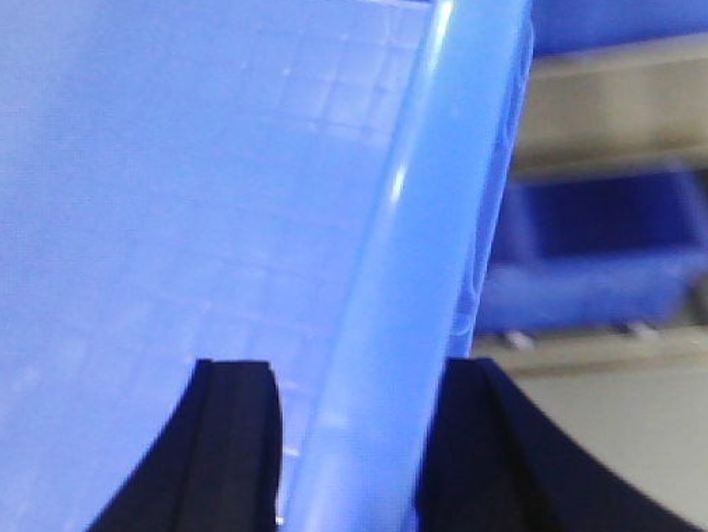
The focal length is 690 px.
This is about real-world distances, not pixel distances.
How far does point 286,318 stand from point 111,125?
4.65 inches

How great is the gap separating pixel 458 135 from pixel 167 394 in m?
0.18

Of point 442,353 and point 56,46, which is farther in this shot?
point 56,46

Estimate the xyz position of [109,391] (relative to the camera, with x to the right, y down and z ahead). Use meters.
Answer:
(-0.091, 0.046, 0.261)

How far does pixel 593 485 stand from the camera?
8.0 cm

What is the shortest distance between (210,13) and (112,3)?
5.0 cm

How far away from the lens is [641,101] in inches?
16.24

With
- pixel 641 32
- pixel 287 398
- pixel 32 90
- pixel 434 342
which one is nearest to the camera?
pixel 434 342

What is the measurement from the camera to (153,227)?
0.28m

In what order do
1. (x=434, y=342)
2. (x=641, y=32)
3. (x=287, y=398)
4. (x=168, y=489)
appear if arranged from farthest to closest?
(x=641, y=32) > (x=287, y=398) > (x=434, y=342) > (x=168, y=489)

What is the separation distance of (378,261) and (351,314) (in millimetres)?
10

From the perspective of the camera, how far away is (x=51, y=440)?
0.26 metres

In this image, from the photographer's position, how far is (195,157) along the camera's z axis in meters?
0.29

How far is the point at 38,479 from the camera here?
0.26 metres

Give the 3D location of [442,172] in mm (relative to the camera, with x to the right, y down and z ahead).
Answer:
(16, -17, 121)

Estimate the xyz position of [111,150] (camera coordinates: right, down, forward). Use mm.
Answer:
(-104, -50, 291)

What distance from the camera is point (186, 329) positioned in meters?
0.27

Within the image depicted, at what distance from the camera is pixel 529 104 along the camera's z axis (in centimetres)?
41.1

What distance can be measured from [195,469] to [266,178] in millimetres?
212

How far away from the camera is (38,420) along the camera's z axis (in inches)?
10.33

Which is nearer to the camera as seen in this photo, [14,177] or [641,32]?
[14,177]
